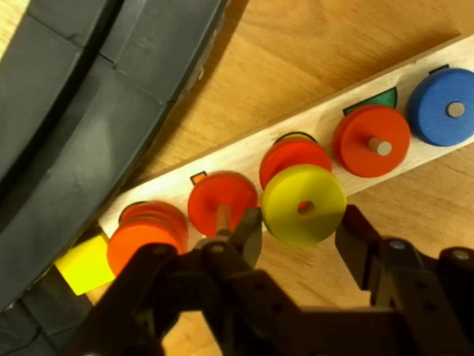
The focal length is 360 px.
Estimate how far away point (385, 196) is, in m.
0.215
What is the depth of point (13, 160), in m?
0.152
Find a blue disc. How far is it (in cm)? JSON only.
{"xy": [450, 99], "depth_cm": 17.4}
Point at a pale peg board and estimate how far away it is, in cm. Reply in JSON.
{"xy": [237, 157], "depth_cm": 19.0}
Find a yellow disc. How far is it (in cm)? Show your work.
Pixel: (302, 203)
Edge pixels: (265, 224), (340, 186)
Apparent size = sqrt((340 - 265)**2 + (224 - 186)**2) = 84 px
Physical size ~ 3.5 cm
Distance from the camera = focal length * physical size / apparent size = 360 * 3.5 / 84 = 15.0 cm
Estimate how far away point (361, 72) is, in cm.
19.1
